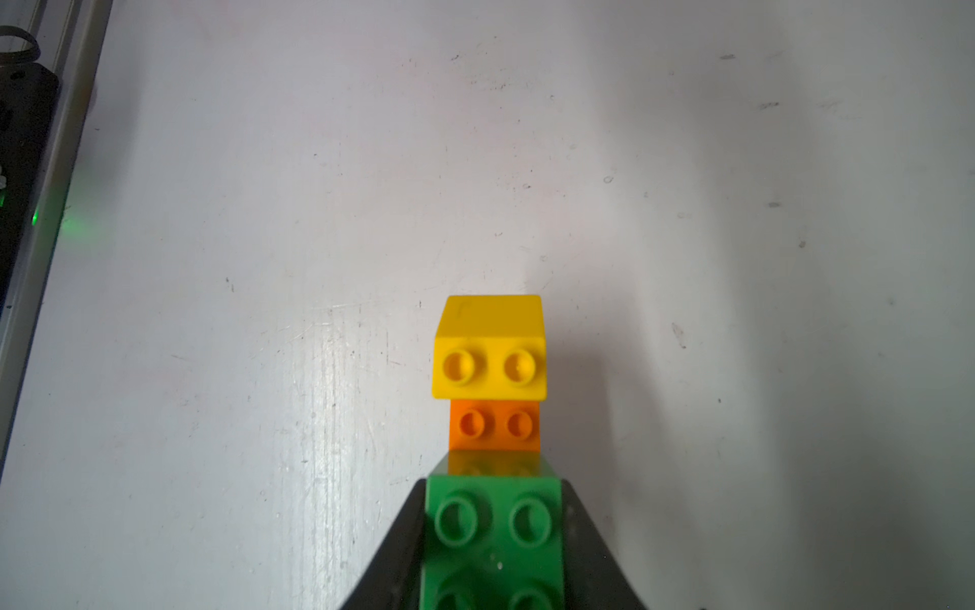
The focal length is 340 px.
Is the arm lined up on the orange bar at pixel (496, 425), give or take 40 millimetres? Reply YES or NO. YES
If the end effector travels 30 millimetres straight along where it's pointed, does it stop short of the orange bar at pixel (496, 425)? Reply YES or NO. NO
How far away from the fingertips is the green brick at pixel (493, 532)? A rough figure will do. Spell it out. Nineteen millimetres
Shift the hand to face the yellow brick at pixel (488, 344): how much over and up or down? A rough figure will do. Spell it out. Left: one millimetre; up: thirty-six millimetres
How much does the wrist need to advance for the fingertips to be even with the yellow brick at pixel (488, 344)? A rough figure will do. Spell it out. Sixteen millimetres
